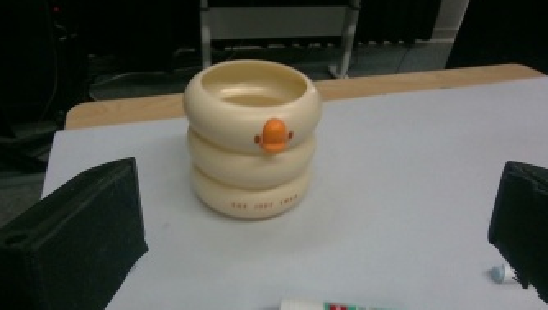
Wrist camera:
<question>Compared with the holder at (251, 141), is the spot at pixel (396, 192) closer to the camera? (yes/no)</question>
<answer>No</answer>
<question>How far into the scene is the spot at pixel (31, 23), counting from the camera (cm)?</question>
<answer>117.1 centimetres</answer>
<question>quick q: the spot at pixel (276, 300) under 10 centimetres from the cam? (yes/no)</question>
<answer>No</answer>
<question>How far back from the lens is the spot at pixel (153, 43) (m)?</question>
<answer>1.721 metres</answer>
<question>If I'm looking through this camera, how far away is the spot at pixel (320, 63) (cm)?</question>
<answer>214.0 centimetres</answer>
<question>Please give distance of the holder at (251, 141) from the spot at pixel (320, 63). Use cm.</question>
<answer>200.4 centimetres</answer>
